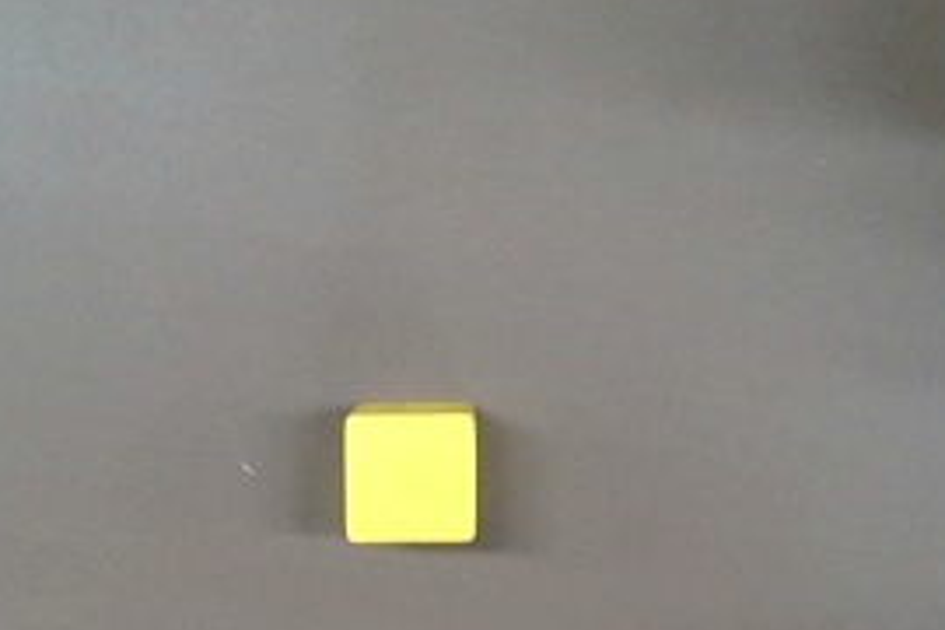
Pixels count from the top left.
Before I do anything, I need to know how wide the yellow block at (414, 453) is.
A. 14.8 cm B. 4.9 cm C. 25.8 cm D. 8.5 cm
B
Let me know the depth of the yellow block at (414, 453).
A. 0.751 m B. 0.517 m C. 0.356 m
B
